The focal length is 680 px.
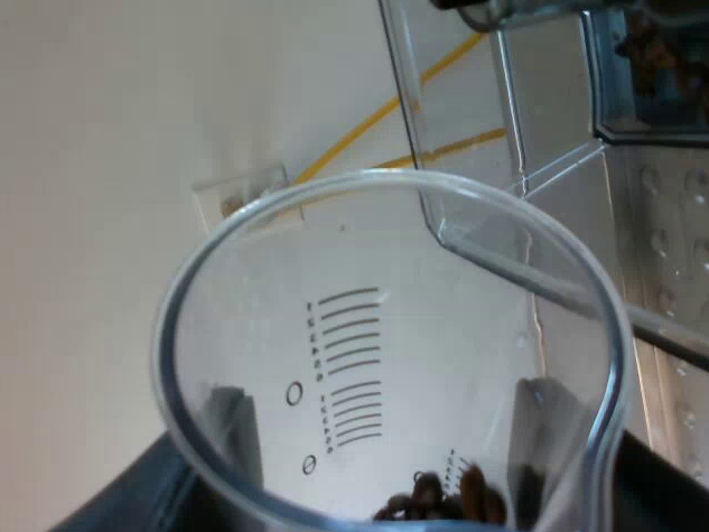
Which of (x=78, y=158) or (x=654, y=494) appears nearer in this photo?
(x=654, y=494)

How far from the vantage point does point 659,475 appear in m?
0.08

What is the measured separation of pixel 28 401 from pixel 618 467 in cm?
90.3

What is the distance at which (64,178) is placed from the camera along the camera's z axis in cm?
80.8

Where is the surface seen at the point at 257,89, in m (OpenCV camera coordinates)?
(-0.118, -0.215, 0.834)

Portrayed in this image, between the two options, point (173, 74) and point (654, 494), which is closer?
point (654, 494)

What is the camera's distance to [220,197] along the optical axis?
852 millimetres

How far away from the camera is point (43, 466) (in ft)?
2.88

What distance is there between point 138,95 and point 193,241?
18.2cm

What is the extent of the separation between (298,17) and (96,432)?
58.0 centimetres

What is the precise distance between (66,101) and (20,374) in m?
0.34

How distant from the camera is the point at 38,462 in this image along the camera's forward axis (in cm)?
87.5

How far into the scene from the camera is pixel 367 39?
0.84 metres

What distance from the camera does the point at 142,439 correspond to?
893 mm

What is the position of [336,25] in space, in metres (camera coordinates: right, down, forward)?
(-0.021, -0.290, 0.830)

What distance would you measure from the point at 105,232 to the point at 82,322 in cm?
11.8

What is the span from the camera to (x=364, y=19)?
32.79 inches

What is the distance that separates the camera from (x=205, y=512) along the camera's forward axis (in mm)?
88

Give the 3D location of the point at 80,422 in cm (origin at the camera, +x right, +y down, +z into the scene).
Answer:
(-35.1, 20.1, 87.7)

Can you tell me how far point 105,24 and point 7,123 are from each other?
0.520 feet

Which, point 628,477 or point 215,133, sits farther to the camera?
point 215,133
